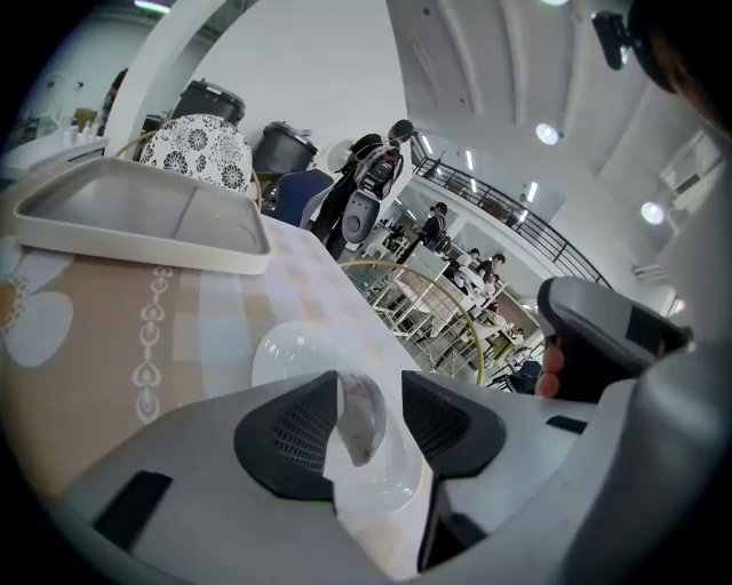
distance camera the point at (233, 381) 9.4 cm
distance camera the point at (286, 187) 88.8 cm
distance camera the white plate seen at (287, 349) 13.7 cm
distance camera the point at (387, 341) 25.1 cm
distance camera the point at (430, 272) 131.5 cm
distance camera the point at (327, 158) 213.4 cm
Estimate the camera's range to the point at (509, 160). 365.0 cm
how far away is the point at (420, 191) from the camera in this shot 504.9 cm
